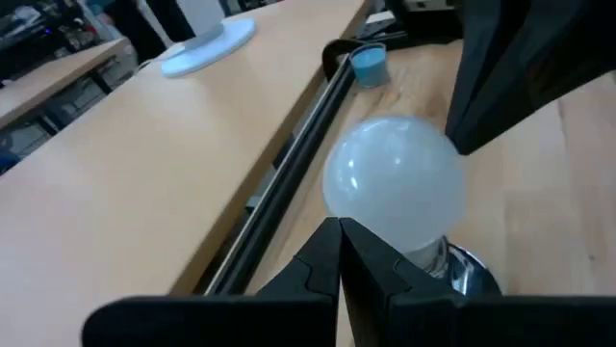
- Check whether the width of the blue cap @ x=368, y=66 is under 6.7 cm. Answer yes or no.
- yes
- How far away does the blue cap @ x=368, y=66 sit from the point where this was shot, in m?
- ~0.424 m
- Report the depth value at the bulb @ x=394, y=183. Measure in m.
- ~0.113 m
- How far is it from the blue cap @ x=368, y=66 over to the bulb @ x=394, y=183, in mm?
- ~349 mm
